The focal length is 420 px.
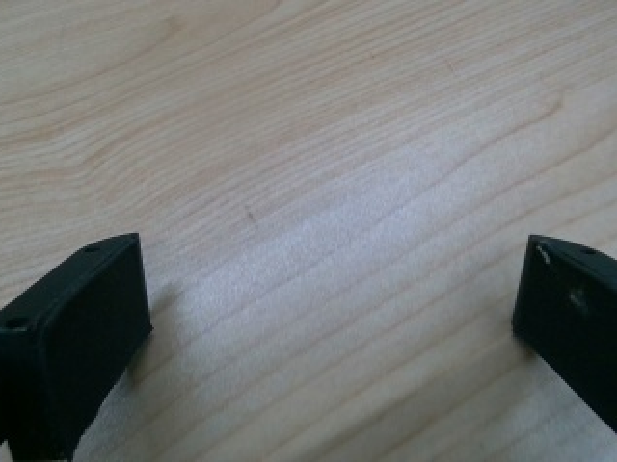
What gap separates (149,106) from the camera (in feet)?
0.421

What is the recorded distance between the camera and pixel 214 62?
0.453 ft

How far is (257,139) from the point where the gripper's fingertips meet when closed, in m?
0.041

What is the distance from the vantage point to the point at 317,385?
0.308ft

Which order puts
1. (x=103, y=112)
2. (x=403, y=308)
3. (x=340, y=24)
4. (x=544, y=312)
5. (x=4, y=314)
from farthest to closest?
1. (x=340, y=24)
2. (x=103, y=112)
3. (x=403, y=308)
4. (x=544, y=312)
5. (x=4, y=314)

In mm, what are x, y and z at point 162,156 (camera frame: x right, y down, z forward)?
(-43, -22, 120)

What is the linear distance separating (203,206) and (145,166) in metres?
0.022

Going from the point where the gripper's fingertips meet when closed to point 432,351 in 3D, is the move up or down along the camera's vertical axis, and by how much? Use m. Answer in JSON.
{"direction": "down", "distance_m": 0.020}

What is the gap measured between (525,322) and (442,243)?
27 mm

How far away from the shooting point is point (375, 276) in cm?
10.6

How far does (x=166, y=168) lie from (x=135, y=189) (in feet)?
0.035

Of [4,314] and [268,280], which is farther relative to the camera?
[268,280]

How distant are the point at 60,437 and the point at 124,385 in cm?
3.2

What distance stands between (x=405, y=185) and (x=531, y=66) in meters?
0.067

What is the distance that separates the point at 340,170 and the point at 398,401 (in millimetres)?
62

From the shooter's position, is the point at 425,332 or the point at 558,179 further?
the point at 558,179

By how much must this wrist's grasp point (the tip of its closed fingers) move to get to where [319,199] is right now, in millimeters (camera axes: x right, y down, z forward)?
(-1, -16, 2)

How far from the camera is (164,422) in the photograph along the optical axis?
88 millimetres

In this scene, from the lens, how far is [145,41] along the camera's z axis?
0.142 m

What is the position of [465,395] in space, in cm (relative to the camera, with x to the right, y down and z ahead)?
(3.5, 3.7, 9.4)

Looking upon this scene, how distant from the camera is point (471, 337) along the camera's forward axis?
0.100 m

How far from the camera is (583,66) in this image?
143 millimetres

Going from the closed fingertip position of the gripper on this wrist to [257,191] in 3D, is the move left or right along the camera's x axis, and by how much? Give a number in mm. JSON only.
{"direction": "left", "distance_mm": 18}

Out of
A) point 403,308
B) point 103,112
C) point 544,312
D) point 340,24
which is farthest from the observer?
point 340,24

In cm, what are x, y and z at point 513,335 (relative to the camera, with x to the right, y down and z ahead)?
(4.8, 2.5, 10.1)

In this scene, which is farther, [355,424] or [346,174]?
[346,174]

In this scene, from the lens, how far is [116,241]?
8.2 cm
